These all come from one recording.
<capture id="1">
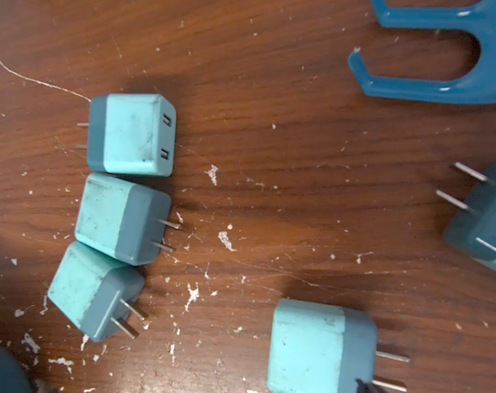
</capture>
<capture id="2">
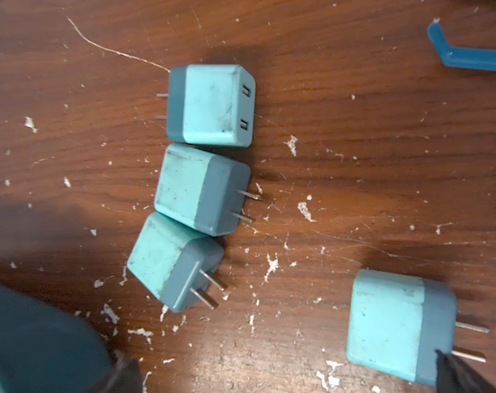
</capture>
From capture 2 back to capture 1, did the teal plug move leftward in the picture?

yes

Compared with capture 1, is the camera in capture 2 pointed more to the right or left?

left

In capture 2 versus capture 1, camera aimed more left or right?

left

